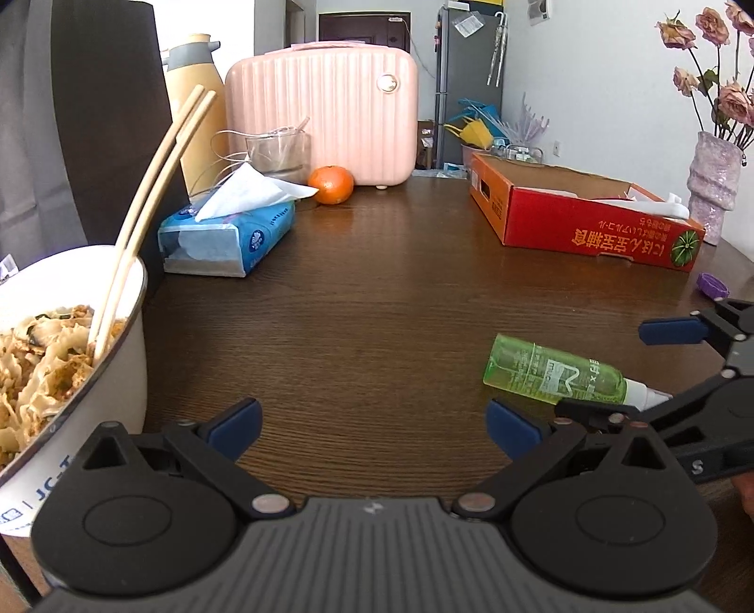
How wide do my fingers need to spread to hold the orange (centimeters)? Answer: Somewhere near 6.3 centimetres.
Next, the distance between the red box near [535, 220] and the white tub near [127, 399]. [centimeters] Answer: Somewhere around 39.2 centimetres.
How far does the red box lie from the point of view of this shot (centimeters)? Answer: The red box sits about 35.2 centimetres away.
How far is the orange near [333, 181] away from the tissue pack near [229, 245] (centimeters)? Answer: Somewhere around 22.0 centimetres.
